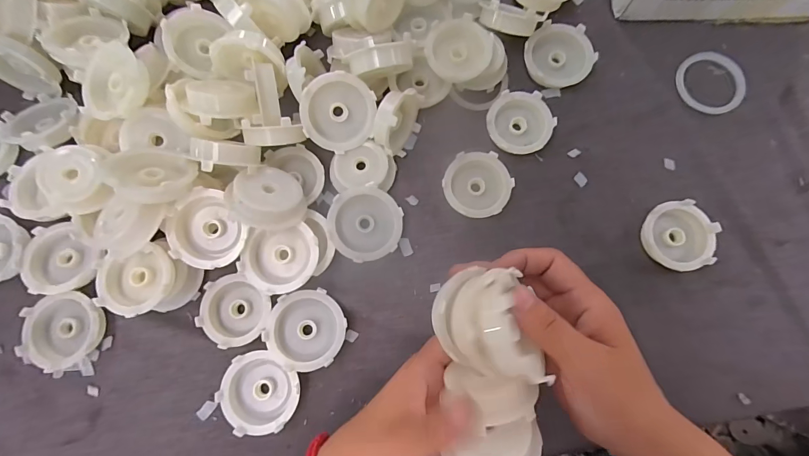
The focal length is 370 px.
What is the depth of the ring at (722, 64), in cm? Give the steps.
Edges: (675, 82), (746, 83)
Physical size: about 6.3 cm
Size in the image = sqrt((746 - 675)^2 + (83 - 82)^2) = 71 px
Depth = focal length * physical size / size in the image = 370 * 6.3 / 71 = 32.8 cm
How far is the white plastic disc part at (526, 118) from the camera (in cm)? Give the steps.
Edges: (486, 122), (557, 122)
Physical size: about 6.0 cm
Size in the image = 557 - 486 = 71 px
Depth = focal length * physical size / size in the image = 370 * 6.0 / 71 = 31.3 cm
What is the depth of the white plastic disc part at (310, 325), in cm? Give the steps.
Edges: (263, 332), (346, 332)
Physical size: about 6.3 cm
Size in the image = 346 - 263 = 83 px
Depth = focal length * physical size / size in the image = 370 * 6.3 / 83 = 28.1 cm
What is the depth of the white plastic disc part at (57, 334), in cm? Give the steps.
Edges: (16, 346), (110, 346)
Physical size: about 7.2 cm
Size in the image = 110 - 16 = 94 px
Depth = focal length * physical size / size in the image = 370 * 7.2 / 94 = 28.3 cm
